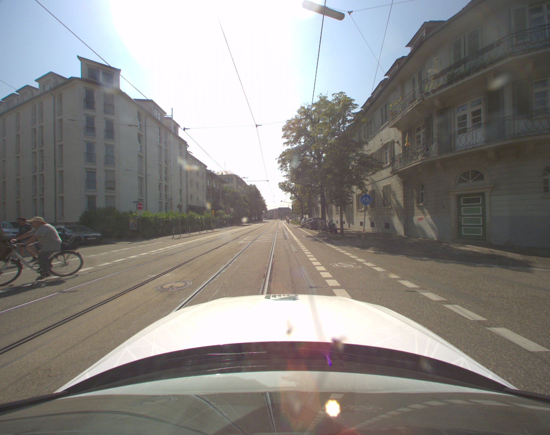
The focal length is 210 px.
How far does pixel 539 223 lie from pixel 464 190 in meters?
2.83

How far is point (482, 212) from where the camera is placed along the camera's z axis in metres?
10.1

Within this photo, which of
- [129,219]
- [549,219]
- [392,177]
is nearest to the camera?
[549,219]

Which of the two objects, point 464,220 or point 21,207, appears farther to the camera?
point 21,207

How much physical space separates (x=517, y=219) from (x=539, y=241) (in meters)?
1.10

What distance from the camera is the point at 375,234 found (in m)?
15.9

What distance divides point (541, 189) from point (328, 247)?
9.17 meters

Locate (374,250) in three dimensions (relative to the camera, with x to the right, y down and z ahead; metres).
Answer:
(4.76, 1.68, 10.27)

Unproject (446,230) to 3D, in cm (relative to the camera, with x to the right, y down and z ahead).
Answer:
(910, 78, 1117)

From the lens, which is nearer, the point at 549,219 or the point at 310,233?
the point at 549,219

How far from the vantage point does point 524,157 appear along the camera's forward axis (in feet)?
29.3

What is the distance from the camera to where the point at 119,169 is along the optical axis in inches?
874

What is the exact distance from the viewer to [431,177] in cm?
1194

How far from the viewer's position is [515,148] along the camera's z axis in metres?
8.95

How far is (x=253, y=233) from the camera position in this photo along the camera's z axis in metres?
21.3

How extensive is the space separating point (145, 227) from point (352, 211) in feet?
70.7

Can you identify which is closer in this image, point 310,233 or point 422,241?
point 422,241

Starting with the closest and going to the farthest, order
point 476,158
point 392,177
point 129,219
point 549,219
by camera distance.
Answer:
1. point 549,219
2. point 476,158
3. point 392,177
4. point 129,219

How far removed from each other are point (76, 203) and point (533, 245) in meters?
33.3

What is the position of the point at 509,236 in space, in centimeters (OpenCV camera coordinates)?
(1022, 90, 914)

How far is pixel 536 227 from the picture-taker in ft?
28.8

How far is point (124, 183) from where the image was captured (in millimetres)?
22851

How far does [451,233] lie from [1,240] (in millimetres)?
33978
